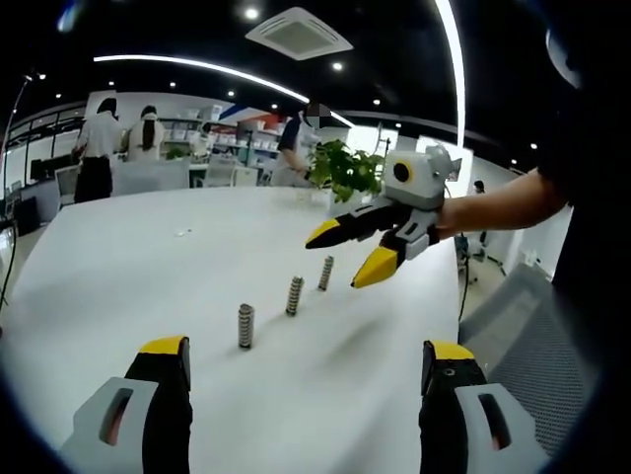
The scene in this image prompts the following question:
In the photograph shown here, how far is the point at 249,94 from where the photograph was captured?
4.090 metres

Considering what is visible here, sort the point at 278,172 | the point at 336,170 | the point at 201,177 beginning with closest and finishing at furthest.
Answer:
1. the point at 336,170
2. the point at 278,172
3. the point at 201,177

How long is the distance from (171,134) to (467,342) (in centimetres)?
542.2

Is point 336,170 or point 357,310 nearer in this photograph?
point 357,310

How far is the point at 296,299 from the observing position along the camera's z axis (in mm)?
258

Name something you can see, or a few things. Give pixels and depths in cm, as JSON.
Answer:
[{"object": "green plant", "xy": [345, 168], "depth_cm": 83.3}]

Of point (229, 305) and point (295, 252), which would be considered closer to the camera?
point (229, 305)

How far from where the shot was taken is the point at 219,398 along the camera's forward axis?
0.439 feet

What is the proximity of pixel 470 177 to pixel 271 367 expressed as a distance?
5.595m

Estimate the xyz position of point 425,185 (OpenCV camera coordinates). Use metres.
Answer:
(0.128, -0.068, 0.205)

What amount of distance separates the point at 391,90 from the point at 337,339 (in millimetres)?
4705

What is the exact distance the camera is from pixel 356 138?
522.6cm

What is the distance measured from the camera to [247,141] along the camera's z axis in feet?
12.616

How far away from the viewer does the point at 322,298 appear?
0.315 meters

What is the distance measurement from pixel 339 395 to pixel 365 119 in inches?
243.27

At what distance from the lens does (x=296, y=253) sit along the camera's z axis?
0.456 m

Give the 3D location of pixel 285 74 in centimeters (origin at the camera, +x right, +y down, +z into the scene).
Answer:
(-57.3, -365.6, 334.2)

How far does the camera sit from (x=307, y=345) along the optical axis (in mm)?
221
